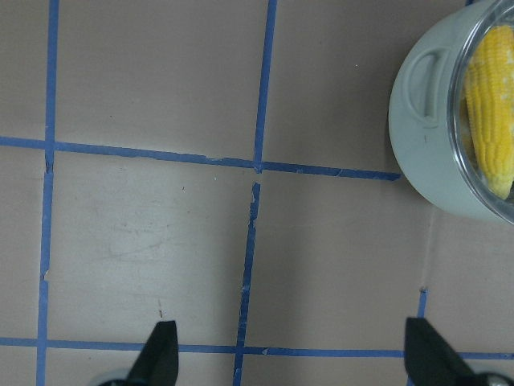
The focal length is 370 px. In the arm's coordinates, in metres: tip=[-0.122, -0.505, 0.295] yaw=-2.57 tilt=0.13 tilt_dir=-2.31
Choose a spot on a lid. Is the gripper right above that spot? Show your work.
Lid: pixel (499, 15)
Spot straight below the gripper: (240, 222)
Gap right in the picture ≈ 0.226 m
Gap up in the picture ≈ 0.200 m
Picture right, in the arm's axes = (cos(yaw), sin(yaw)) = (cos(-2.57), sin(-2.57)) = (-0.841, -0.541)
Picture up, in the arm's axes = (-sin(yaw), cos(yaw)) = (0.541, -0.841)
Move = gap right × picture right + gap up × picture up = 0.226 × (-0.841, -0.541) + 0.200 × (0.541, -0.841) = (-0.082, -0.290) m
Goal = tip + move = (-0.122, -0.505) + (-0.082, -0.290) = (-0.204, -0.795) m
Distance to move = √((-0.082)² + (-0.290)²) = 0.301 m
Lined up (within 0.02 m)? 0.301 ≥ 0.02, so no
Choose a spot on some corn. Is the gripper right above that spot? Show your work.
Corn: pixel (490, 72)
Spot straight below the gripper: (240, 222)
Gap right in the picture ≈ 0.250 m
Gap up in the picture ≈ 0.159 m
Picture right, in the arm's axes = (cos(yaw), sin(yaw)) = (cos(-2.57), sin(-2.57)) = (-0.841, -0.541)
Picture up, in the arm's axes = (-sin(yaw), cos(yaw)) = (0.541, -0.841)
Move = gap right × picture right + gap up × picture up = 0.250 × (-0.841, -0.541) + 0.159 × (0.541, -0.841) = (-0.124, -0.269) m
Goal = tip + move = (-0.122, -0.505) + (-0.124, -0.269) = (-0.246, -0.774) m
Distance to move = √((-0.124)² + (-0.269)²) = 0.296 m
Lined up (within 0.02 m)? 0.296 ≥ 0.02, so no
